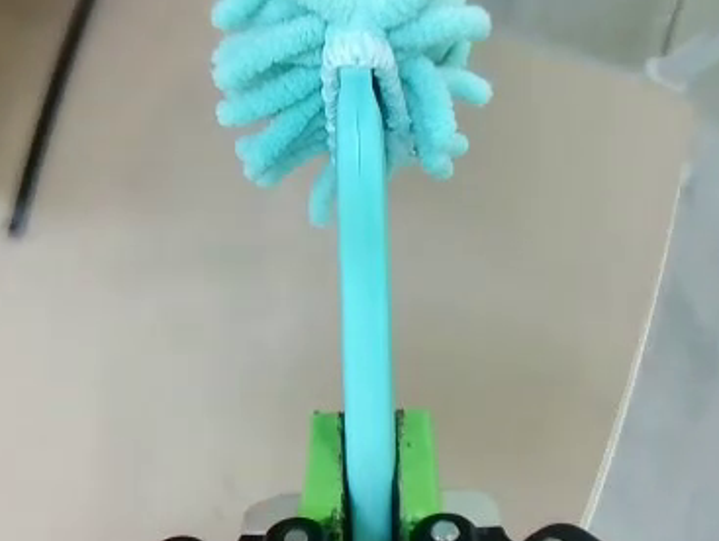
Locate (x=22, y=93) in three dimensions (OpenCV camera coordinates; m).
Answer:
(-0.218, -0.114, 0.410)

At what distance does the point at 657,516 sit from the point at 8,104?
1.314m

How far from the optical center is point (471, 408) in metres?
0.413

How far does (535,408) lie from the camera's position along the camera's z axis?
41.4 cm

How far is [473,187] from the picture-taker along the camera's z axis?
1.362ft

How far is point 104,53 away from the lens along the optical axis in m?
0.412

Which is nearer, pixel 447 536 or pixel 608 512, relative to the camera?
pixel 447 536

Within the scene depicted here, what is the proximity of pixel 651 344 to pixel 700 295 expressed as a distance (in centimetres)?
14.0

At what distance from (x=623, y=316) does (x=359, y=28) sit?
0.340 meters

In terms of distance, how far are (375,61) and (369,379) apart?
0.192 ft

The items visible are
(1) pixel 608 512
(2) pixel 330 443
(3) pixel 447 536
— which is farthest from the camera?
(1) pixel 608 512

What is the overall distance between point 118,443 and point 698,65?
0.776 meters

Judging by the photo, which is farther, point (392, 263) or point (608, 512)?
point (608, 512)

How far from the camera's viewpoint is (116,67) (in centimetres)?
41.2

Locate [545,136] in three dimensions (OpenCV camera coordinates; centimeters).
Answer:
(11.5, -8.2, 41.8)

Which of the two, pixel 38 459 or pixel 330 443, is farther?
pixel 38 459

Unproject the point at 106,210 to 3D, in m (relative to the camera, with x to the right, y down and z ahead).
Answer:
(-0.154, -0.036, 0.410)

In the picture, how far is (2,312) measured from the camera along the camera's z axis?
1.335 ft

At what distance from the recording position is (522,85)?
0.418 metres

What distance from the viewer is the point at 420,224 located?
0.414m

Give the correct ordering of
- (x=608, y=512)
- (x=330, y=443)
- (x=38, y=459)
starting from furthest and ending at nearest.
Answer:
(x=608, y=512) > (x=38, y=459) > (x=330, y=443)

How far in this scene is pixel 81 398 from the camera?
0.407 metres

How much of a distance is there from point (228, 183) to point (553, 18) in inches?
43.80
